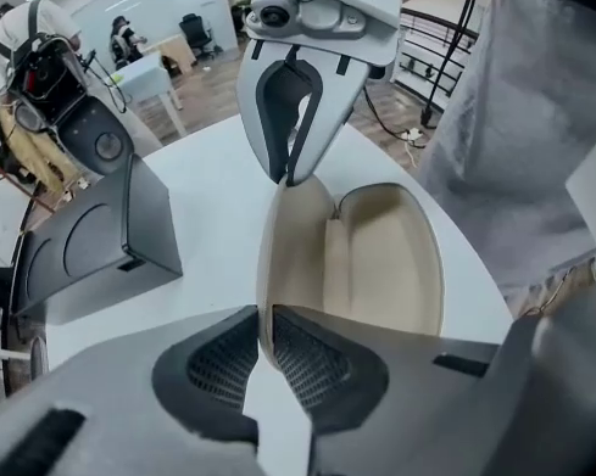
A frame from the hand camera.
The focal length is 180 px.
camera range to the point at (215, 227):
193 millimeters
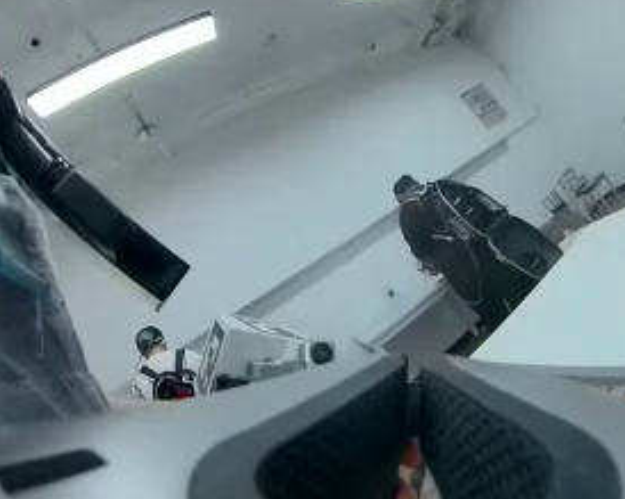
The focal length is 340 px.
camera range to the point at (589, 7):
2091 millimeters
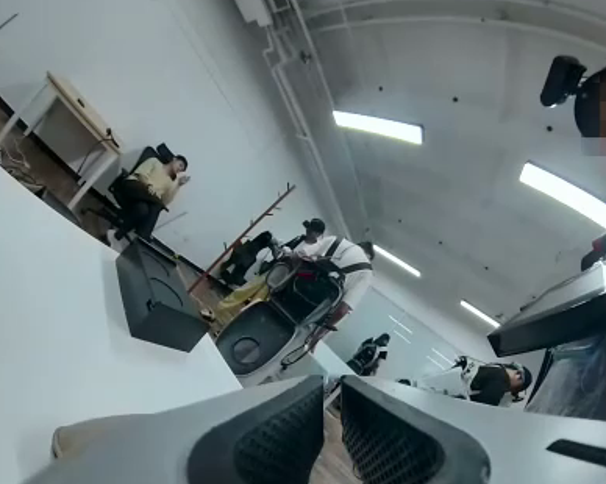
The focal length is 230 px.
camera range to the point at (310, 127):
3480 millimeters
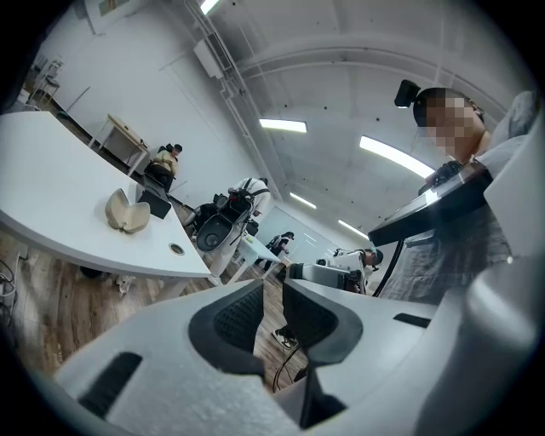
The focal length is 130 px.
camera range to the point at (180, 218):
2551 millimeters
